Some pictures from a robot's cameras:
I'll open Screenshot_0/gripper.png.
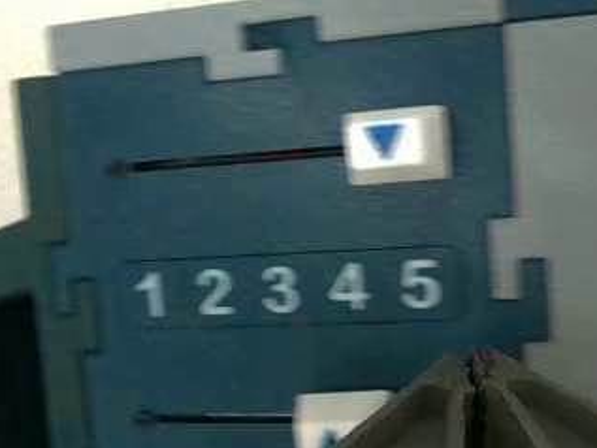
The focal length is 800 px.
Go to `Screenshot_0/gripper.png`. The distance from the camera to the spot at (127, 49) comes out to 177 millimeters.
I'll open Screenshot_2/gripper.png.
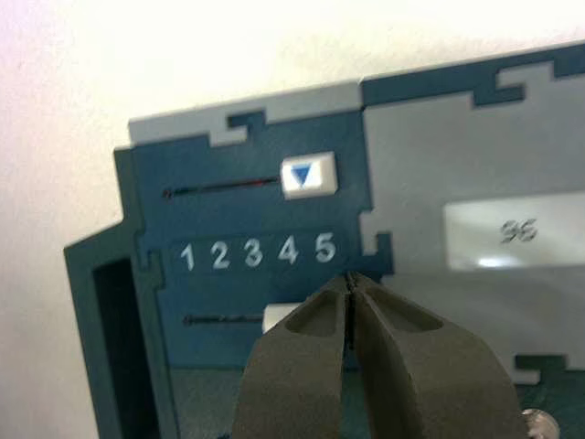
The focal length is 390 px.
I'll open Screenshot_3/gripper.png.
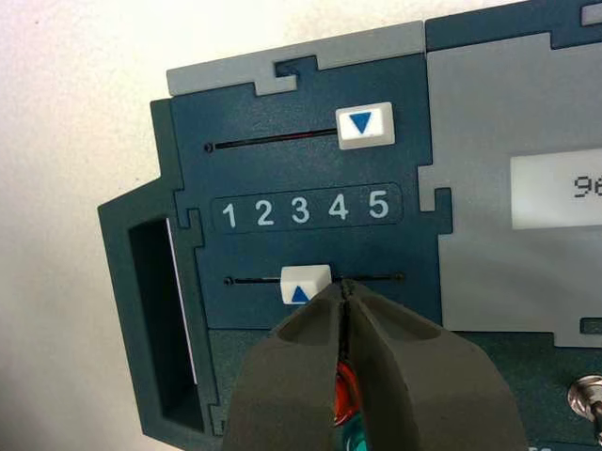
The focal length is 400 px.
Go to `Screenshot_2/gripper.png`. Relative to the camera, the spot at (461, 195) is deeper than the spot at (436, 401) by 64 millimeters.
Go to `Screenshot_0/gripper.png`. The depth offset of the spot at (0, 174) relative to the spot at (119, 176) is 115 millimeters.
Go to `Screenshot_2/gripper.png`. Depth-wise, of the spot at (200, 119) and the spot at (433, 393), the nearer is the spot at (433, 393).
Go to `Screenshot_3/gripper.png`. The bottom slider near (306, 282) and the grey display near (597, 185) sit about 103 millimeters from each other.
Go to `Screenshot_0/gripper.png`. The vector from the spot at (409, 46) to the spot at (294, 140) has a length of 30 millimeters.
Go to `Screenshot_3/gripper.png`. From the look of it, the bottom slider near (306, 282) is 150 millimeters from the camera.
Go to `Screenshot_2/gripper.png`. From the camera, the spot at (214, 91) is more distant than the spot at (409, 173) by 110 millimeters.
